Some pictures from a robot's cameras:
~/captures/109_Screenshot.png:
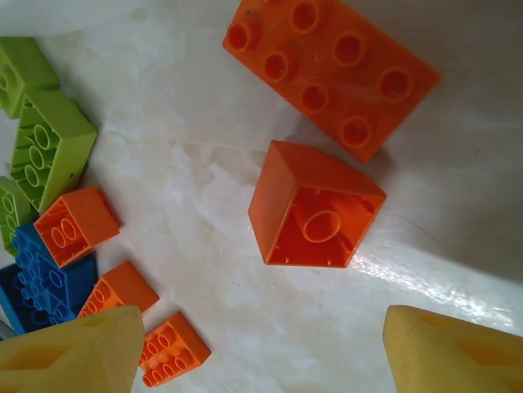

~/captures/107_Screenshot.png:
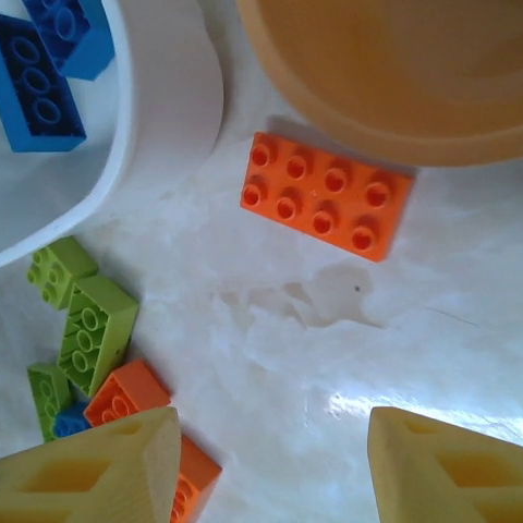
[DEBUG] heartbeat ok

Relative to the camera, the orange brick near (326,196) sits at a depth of 15.8 centimeters.
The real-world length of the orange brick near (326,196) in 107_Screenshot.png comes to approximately 6.4 centimeters.
